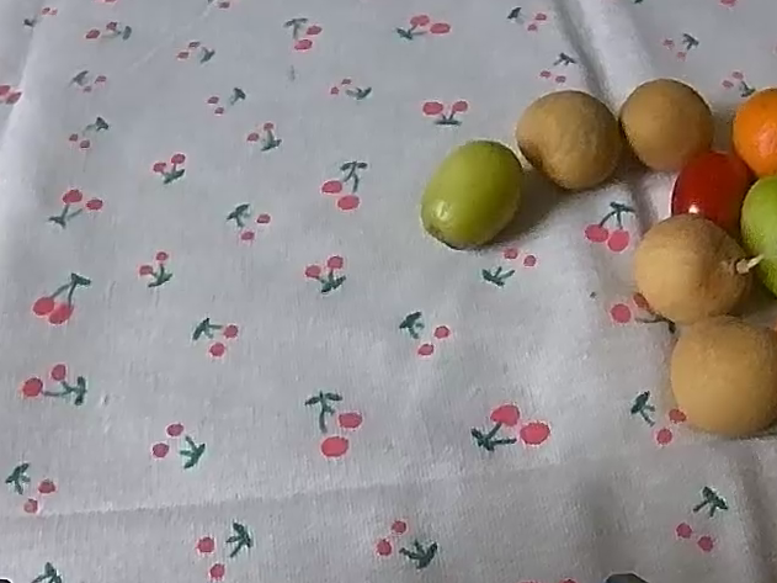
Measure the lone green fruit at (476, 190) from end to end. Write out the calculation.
Real span ≈ 3.2 cm
Endpoints: (449, 245), (501, 143)
Span in pixels = √((501 - 449)² + (245 - 143)²) = 114 px
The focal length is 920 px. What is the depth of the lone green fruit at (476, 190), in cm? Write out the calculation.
Distance from the camera = focal length · real span / span in pixels = 920 · 3.2 / 114 = 25.8 cm
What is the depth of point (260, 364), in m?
0.238
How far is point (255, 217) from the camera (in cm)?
26.7
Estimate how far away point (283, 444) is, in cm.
22.3
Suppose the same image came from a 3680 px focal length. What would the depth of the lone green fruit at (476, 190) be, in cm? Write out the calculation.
Distance from the camera = focal length · real span / span in pixels = 3680 · 3.2 / 114 = 103.3 cm
